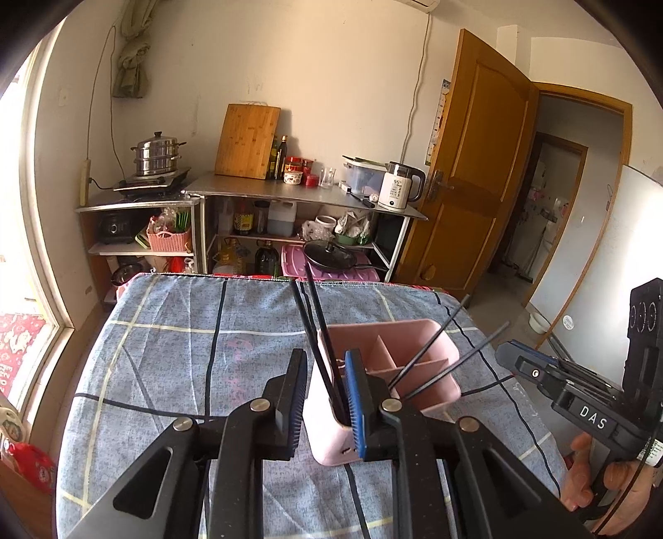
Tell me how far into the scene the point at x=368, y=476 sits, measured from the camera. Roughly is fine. The point at x=368, y=476 sits about 238 millimetres away.
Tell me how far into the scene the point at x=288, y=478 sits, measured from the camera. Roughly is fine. The point at x=288, y=478 sits about 221 millimetres away.
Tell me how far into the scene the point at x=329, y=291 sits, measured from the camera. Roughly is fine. The point at x=329, y=291 sits about 532 millimetres away.
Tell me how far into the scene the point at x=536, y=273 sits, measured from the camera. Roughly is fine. The point at x=536, y=273 sits about 2955 millimetres away.
